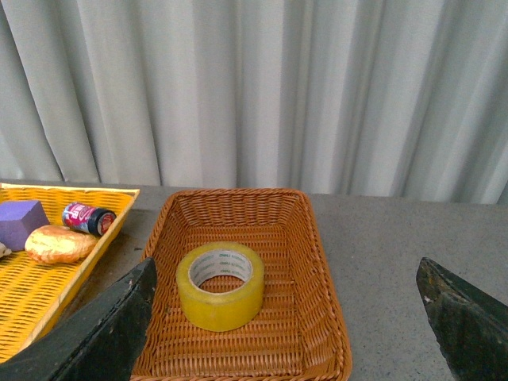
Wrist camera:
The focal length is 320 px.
<question>How wide do my fingers need to spread to hold the tape (cm)? Answer in a sentence.</question>
<answer>I'd say 10.2 centimetres.</answer>
